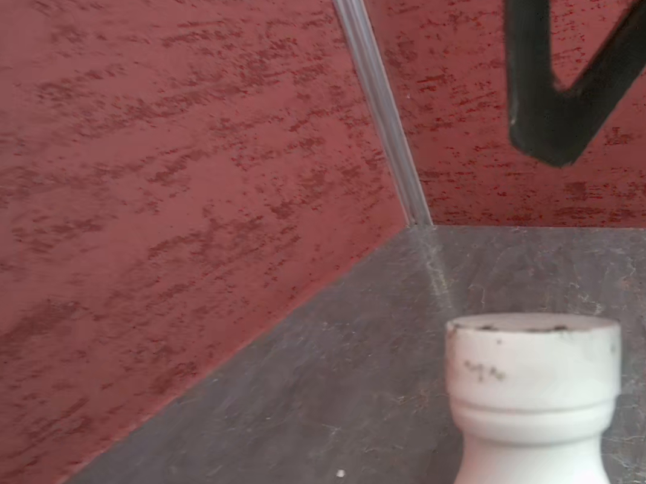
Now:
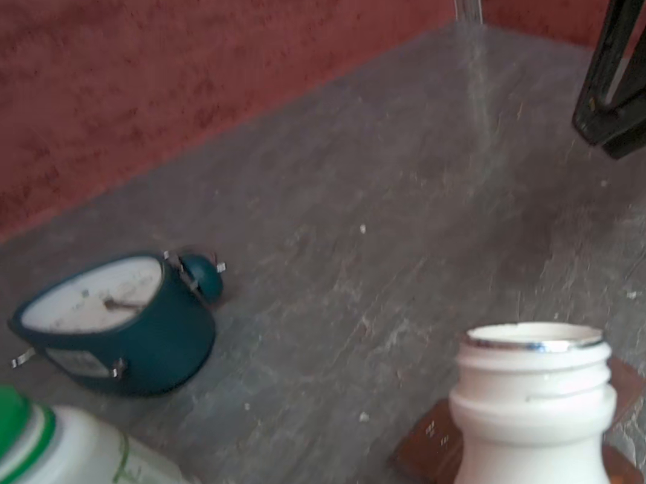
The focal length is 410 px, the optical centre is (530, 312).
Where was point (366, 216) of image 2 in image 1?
[343, 456]
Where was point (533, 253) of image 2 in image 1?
hidden
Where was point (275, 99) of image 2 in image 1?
[238, 343]
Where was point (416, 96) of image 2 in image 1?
[380, 308]
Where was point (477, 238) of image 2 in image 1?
hidden
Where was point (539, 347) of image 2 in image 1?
moved
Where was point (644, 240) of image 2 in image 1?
[642, 409]
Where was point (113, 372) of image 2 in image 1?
out of view
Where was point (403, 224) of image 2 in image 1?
[385, 456]
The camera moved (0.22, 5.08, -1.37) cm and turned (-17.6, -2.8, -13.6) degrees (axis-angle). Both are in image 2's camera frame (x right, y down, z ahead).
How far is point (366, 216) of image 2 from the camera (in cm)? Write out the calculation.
Match in image 1: (343, 456)
Lens distortion: small, but non-square pixels can throw off triangulation
Depth by eye ≈ 38.7 cm
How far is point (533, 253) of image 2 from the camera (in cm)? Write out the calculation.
Match in image 1: hidden, so can't triangulate
Depth by eye ≈ 34.9 cm
